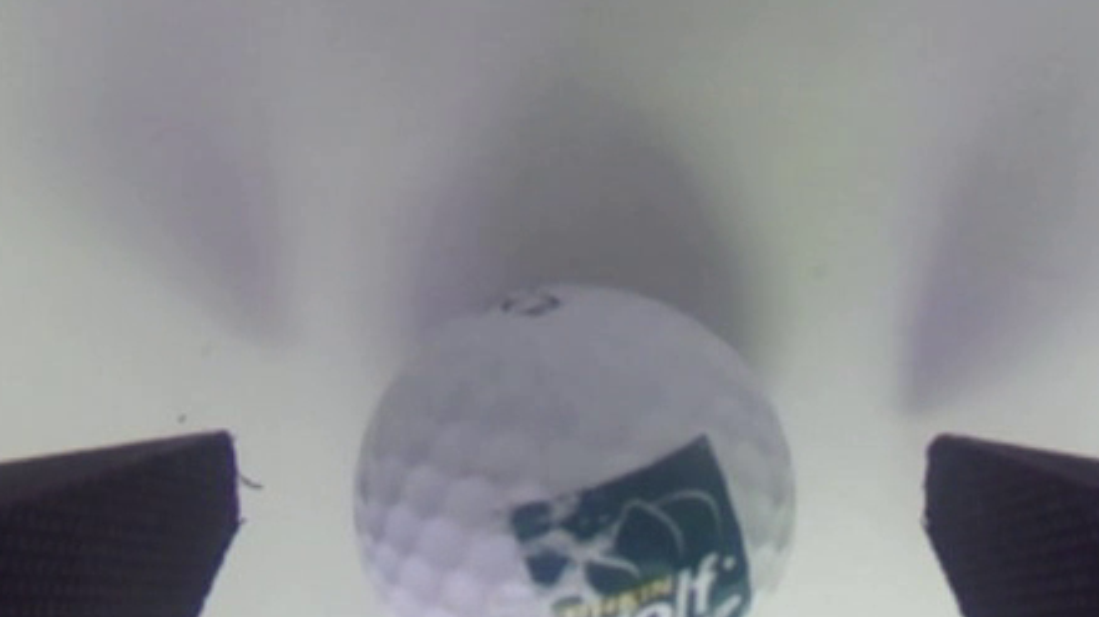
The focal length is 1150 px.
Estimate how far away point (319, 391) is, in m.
0.14
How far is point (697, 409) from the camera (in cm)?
9.6
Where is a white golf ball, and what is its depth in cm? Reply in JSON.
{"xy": [578, 466], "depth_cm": 9.1}
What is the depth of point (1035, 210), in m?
0.13
